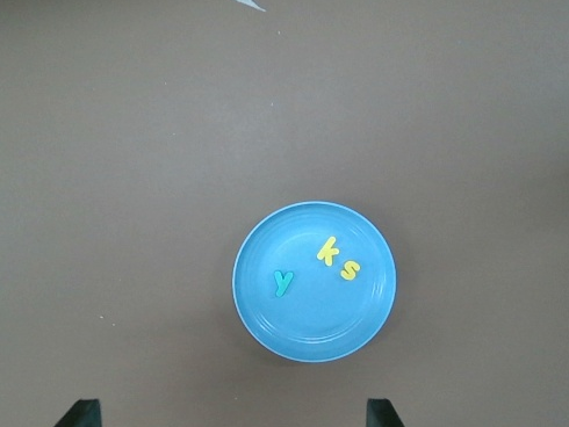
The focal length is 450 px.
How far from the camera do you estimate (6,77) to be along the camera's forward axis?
0.539m

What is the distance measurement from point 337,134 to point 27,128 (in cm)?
38.1

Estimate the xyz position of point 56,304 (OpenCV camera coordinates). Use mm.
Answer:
(-290, 116, 551)

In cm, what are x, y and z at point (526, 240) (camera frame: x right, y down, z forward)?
(30.4, 3.5, 57.5)

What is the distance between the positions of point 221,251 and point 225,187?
80mm

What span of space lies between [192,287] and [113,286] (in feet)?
0.328

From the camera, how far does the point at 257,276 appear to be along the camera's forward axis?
55.2 cm

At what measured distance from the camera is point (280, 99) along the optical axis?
55.6 centimetres

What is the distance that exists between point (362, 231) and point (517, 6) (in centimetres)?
32.8

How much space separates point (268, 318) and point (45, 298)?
0.284m

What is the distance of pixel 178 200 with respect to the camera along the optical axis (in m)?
0.554

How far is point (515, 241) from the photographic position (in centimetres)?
57.5

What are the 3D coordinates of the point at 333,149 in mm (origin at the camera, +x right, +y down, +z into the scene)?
(60, -78, 561)

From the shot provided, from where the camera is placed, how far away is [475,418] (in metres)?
0.580

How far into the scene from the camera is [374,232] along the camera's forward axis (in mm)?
541

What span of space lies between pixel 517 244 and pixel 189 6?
498mm

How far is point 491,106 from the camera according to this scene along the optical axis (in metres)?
0.568

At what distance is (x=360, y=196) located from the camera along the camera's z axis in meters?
0.564
